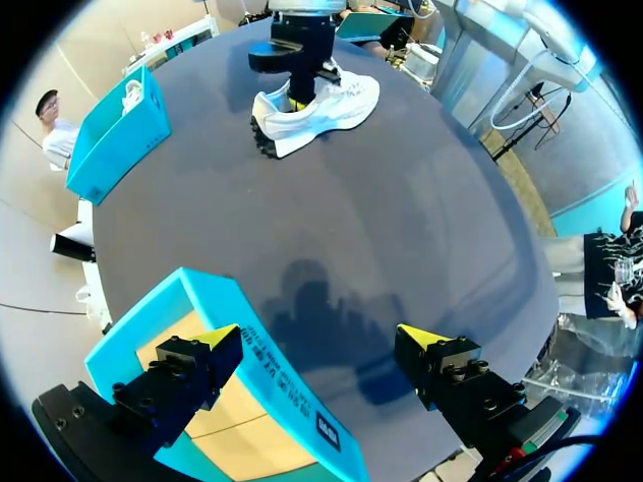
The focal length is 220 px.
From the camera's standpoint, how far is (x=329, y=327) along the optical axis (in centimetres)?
30.2

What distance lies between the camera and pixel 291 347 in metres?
0.293

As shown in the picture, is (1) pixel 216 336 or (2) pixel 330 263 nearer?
(1) pixel 216 336

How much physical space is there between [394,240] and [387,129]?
0.794 ft

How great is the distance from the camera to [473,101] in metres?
0.537

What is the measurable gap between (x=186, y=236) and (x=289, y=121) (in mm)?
263

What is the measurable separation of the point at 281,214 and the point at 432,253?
0.264 m

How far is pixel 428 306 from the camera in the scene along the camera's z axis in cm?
31.2

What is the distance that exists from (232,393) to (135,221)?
0.395 meters

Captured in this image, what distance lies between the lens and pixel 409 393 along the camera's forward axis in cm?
27.5

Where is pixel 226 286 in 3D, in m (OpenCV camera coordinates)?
(-0.128, 0.060, 0.265)

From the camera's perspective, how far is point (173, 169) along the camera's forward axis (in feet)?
1.193

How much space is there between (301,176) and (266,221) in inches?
3.91

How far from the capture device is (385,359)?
29.1cm

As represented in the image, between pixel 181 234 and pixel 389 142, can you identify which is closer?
pixel 181 234

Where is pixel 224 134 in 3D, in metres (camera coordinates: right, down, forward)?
(-0.206, -0.228, 0.385)

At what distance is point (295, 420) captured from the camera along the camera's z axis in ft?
0.546

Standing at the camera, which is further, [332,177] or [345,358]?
[332,177]

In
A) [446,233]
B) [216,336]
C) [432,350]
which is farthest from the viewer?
[446,233]

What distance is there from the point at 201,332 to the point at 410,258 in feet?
1.189

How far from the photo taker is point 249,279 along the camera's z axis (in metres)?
0.316

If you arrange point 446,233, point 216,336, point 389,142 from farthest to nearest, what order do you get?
point 389,142
point 446,233
point 216,336

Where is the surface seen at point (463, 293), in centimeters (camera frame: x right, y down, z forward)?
(25.6, 9.3, 31.9)
